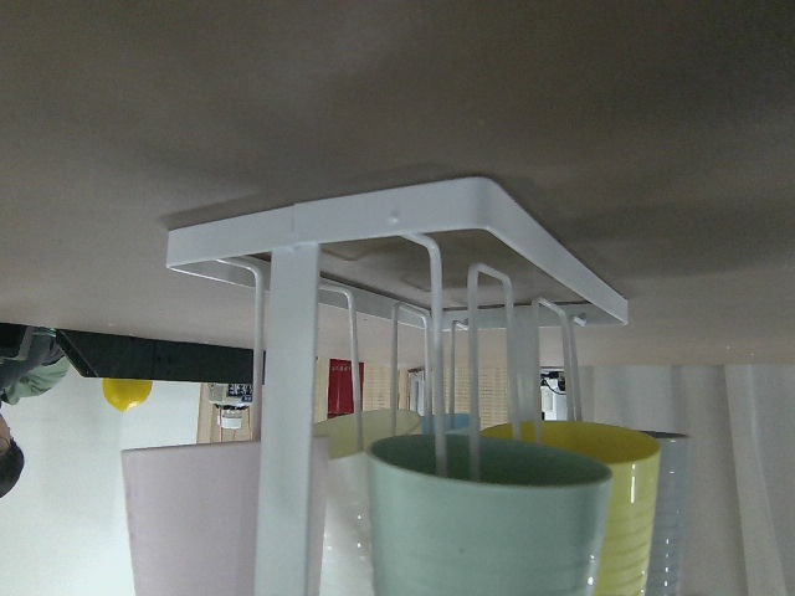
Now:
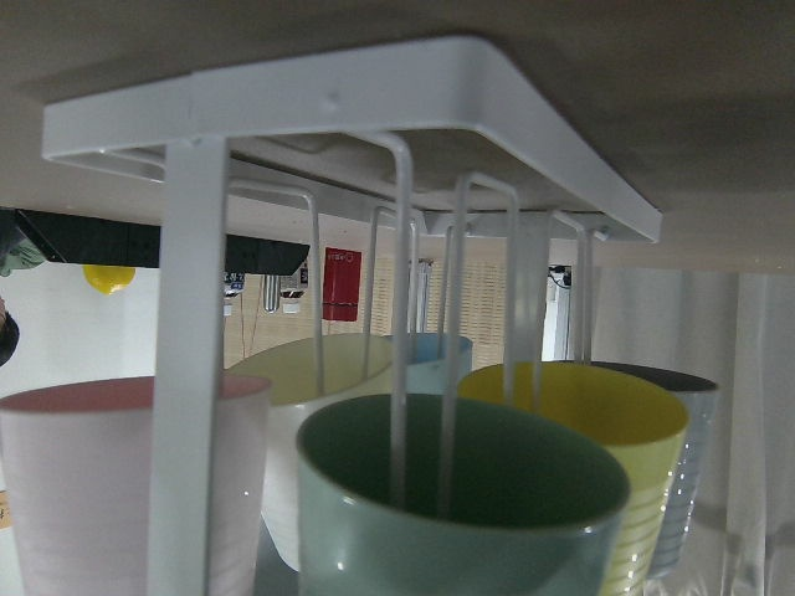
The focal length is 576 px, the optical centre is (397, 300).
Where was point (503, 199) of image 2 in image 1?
[498, 292]
